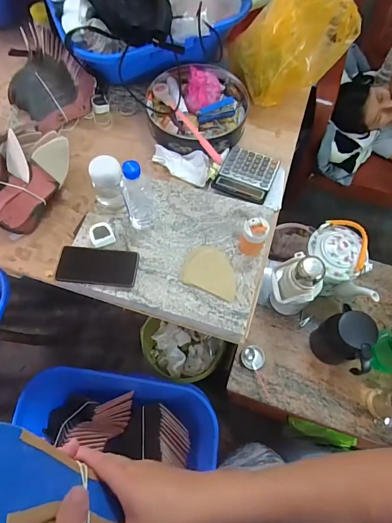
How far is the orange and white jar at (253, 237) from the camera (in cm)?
70.0
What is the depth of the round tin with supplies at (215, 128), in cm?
88.9
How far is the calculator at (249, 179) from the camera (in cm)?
85.5
